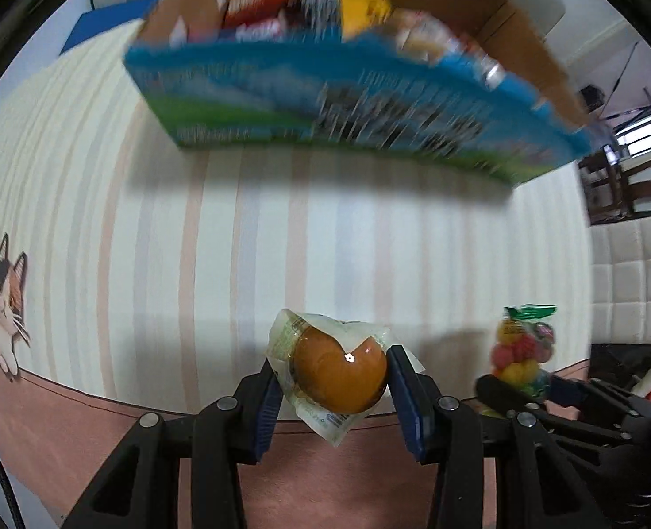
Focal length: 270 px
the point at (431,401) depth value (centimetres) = 7.6
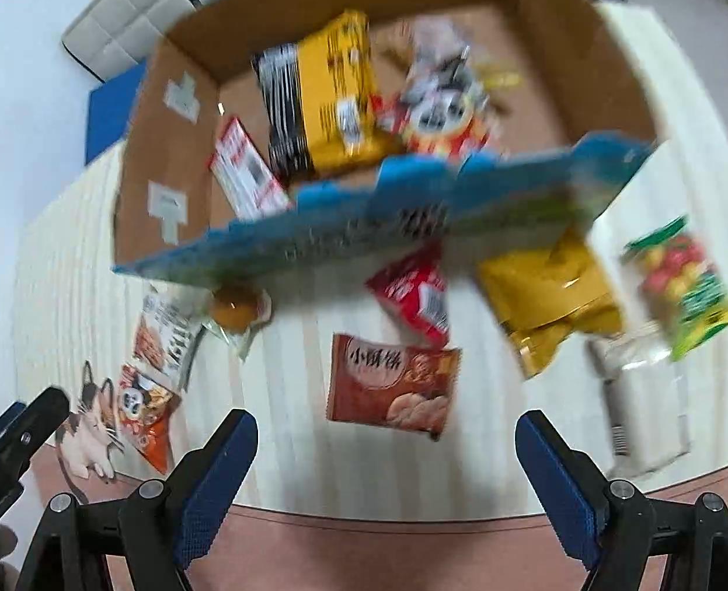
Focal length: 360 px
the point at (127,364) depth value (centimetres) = 34.7
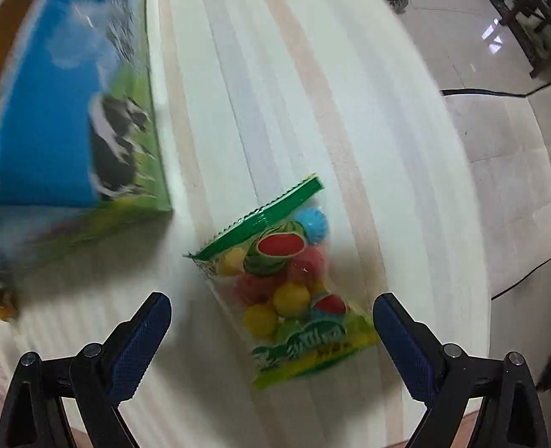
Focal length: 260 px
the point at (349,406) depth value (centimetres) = 13.0
